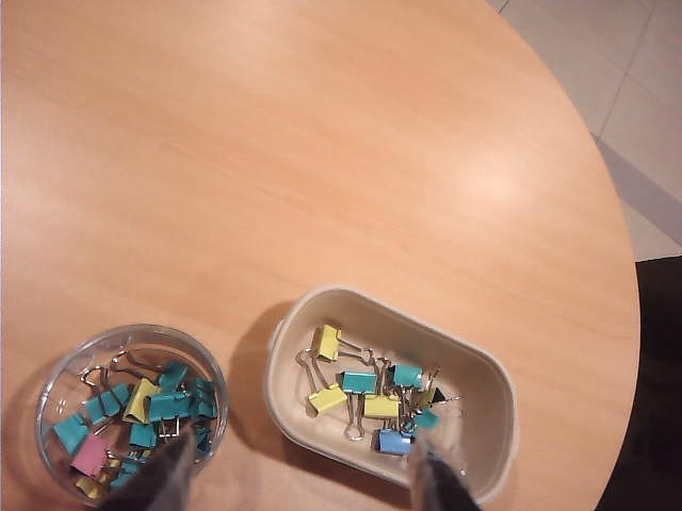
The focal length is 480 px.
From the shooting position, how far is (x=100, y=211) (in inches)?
14.47

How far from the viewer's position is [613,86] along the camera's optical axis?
1805 millimetres

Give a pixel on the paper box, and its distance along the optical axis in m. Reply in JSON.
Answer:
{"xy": [353, 296], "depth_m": 0.356}

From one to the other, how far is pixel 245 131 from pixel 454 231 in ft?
0.72

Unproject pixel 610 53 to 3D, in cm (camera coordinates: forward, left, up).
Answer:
(187.9, -100.6, 78.7)

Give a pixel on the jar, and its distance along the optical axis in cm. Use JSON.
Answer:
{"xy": [128, 415], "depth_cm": 29.8}

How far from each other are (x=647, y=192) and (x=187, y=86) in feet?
5.49

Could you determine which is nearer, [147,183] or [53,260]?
[53,260]

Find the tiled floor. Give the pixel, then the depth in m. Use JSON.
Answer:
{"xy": [638, 97], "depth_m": 1.827}

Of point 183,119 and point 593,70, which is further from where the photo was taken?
point 593,70

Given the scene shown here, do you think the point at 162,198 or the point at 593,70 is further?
the point at 593,70

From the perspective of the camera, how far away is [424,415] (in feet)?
1.23

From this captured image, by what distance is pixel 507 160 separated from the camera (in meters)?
0.54

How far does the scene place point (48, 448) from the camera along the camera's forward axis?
0.958ft

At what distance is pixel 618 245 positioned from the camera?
21.41 inches

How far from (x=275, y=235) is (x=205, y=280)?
0.07 meters

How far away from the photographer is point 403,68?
54.1 centimetres

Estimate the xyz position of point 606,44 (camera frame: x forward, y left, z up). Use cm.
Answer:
(189.7, -100.3, 83.2)

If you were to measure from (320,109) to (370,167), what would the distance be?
7.8 centimetres

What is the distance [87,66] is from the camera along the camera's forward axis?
1.352ft
